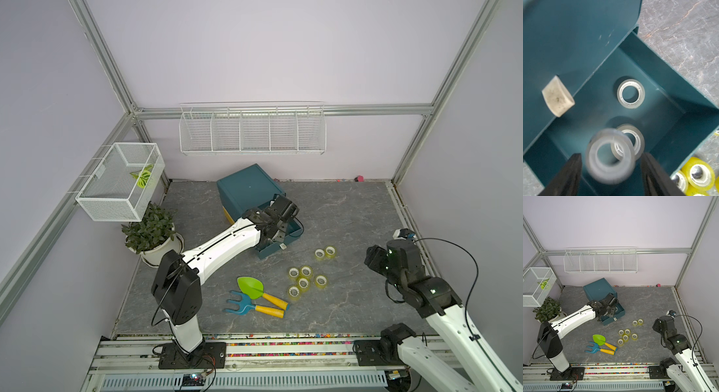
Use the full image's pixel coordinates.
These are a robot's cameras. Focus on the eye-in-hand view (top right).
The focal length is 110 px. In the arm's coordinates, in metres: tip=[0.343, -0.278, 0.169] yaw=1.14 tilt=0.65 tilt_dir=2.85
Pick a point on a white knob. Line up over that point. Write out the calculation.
White knob: pixel (558, 96)
Where the gripper would land: (609, 158)
Offset right in the image ≈ -0.028 m
Offset up in the image ≈ 0.044 m
Image right, in the arm's axes = (cos(yaw), sin(yaw)) = (cos(1.14), sin(1.14)) = (0.418, 0.909)
Image up, in the arm's axes = (-sin(yaw), cos(yaw)) = (-0.909, 0.418)
Move = offset right × image right + offset up × image up = -0.028 × (0.418, 0.909) + 0.044 × (-0.909, 0.418) = (-0.052, -0.007) m
Target = tip + move = (0.343, -0.278) + (-0.052, -0.007) = (0.291, -0.285) m
Length of the move = √((-0.052)² + (-0.007)²) = 0.052 m
Lined up to begin with (within 0.02 m)? 0.052 ≥ 0.02, so no
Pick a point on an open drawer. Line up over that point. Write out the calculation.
Open drawer: pixel (671, 76)
Where the gripper would land: (609, 158)
Offset right in the image ≈ 0.071 m
Offset up in the image ≈ 0.077 m
Image right, in the arm's axes = (cos(yaw), sin(yaw)) = (cos(1.14), sin(1.14)) = (0.418, 0.909)
Image up, in the arm's axes = (-sin(yaw), cos(yaw)) = (-0.909, 0.418)
Move = offset right × image right + offset up × image up = 0.071 × (0.418, 0.909) + 0.077 × (-0.909, 0.418) = (-0.040, 0.097) m
Target = tip + move = (0.343, -0.278) + (-0.040, 0.097) = (0.303, -0.181) m
Length of the move = √((-0.040)² + 0.097²) = 0.105 m
Lined up to begin with (within 0.02 m)? 0.105 ≥ 0.02, so no
